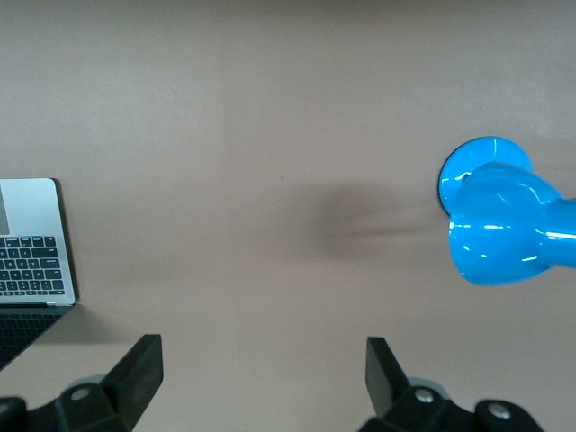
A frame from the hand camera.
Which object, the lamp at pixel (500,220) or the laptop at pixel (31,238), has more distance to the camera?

the laptop

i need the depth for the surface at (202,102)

0.514 m

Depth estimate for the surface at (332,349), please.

0.600 m

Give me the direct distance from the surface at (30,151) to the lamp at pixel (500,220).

0.634 m

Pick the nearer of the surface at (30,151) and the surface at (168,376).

the surface at (30,151)

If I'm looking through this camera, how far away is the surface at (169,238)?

0.559 m

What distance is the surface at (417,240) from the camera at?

0.558 m

